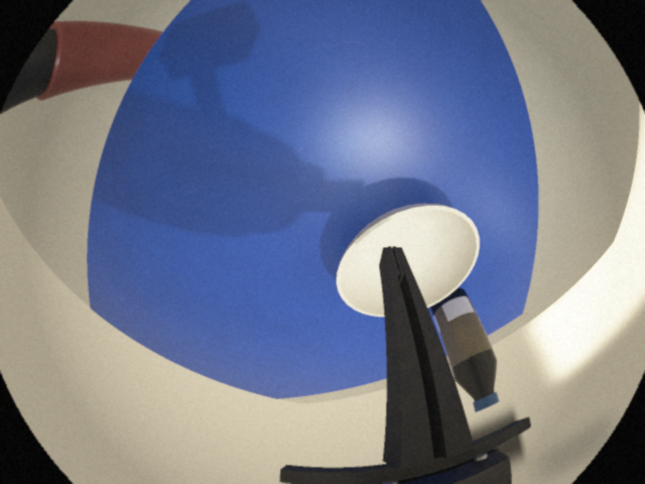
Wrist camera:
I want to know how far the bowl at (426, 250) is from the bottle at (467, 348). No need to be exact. The straight-line distance between the bowl at (426, 250) and the bottle at (467, 348) is 124 millimetres.
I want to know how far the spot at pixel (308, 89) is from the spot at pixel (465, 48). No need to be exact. The straight-line distance between the spot at pixel (308, 89) and the spot at pixel (465, 48) is 119 millimetres.
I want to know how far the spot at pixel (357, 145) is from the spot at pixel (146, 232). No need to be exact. The straight-line distance between the spot at pixel (357, 145) and the spot at pixel (146, 232) is 219 millimetres.
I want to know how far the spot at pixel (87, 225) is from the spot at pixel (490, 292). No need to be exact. The straight-line distance between the spot at pixel (87, 225) and the spot at pixel (490, 292) is 2494 millimetres.
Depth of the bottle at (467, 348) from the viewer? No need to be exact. The depth of the bottle at (467, 348) is 180 millimetres.
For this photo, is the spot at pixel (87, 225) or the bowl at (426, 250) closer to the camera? Comparing how far the spot at pixel (87, 225) and the bowl at (426, 250) are from the camera, the nearer is the bowl at (426, 250).
